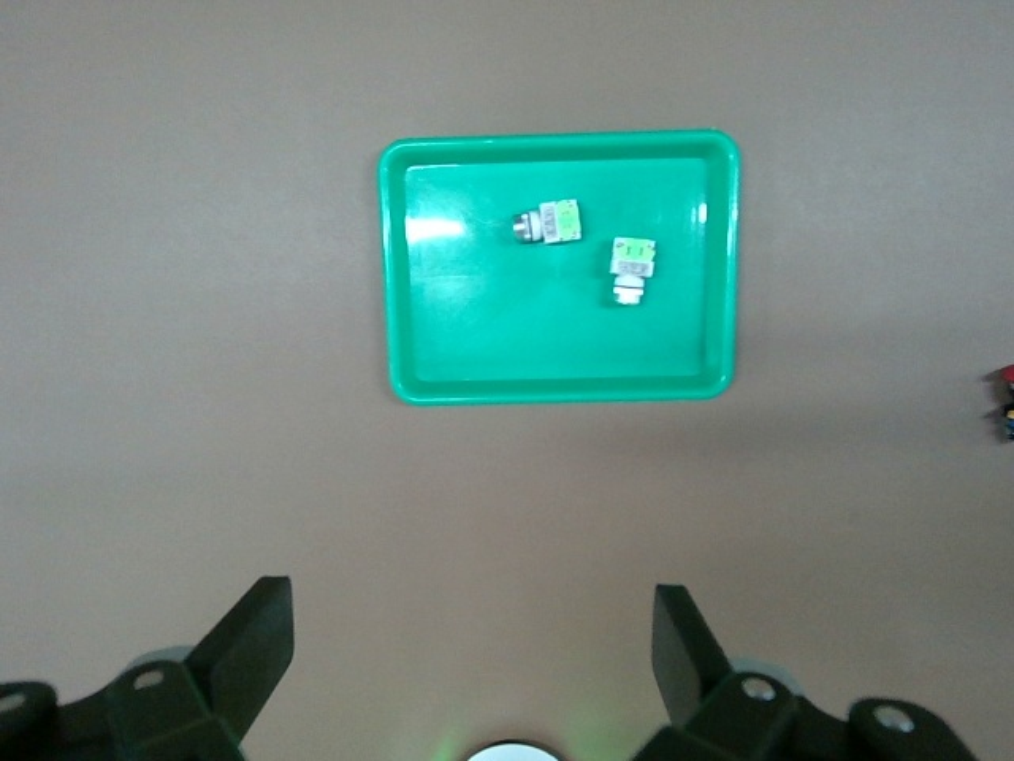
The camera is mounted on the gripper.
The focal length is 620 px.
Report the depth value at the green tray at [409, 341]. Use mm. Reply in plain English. Seen from the camera, the green tray at [409, 341] lies at a depth of 619 mm.
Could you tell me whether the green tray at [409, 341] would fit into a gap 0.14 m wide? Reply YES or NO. NO
